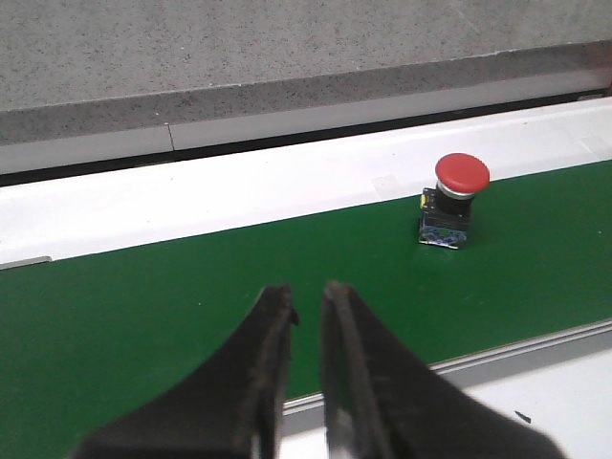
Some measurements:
Measured from the camera, the spot at pixel (313, 387) is 303 millimetres away.
The spot at pixel (236, 341) appears at a camera distance of 87 millimetres.
In this image, the depth of the spot at pixel (196, 140) is roughly 533 millimetres.
The spot at pixel (336, 338) sits 100 millimetres from the camera.
From the viewpoint of this photo, the spot at pixel (403, 397) is 69 millimetres away.
As the crow flies, the spot at pixel (313, 387) to the spot at pixel (336, 338) is 222 millimetres.
Seen from the camera, the spot at pixel (183, 98) lies at a depth of 472 millimetres.
